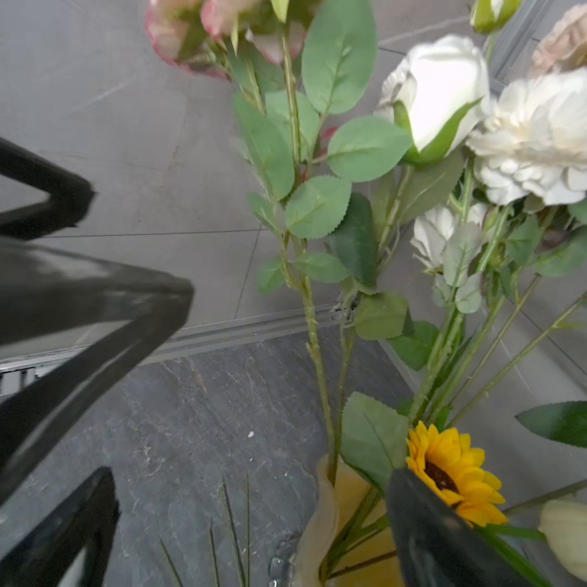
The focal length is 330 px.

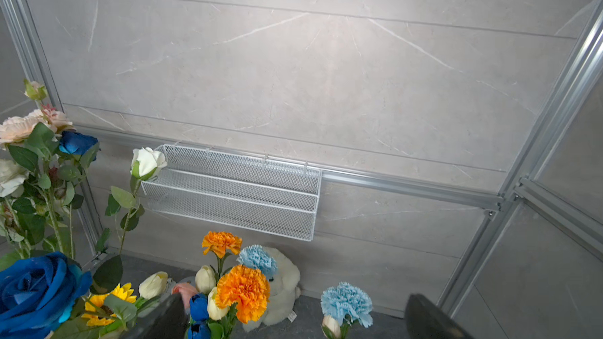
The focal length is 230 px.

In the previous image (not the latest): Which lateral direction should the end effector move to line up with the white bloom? Right.
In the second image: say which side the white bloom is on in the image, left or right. Left.
